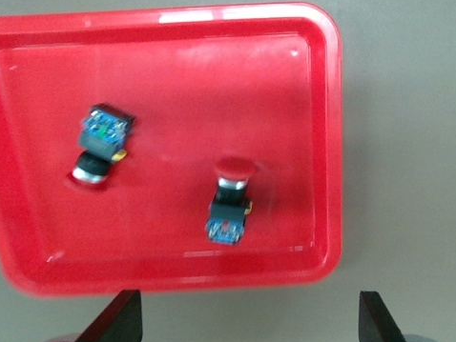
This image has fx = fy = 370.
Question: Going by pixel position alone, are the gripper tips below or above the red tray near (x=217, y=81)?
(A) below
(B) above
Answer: A

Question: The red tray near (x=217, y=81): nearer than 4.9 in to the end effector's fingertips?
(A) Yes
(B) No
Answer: B

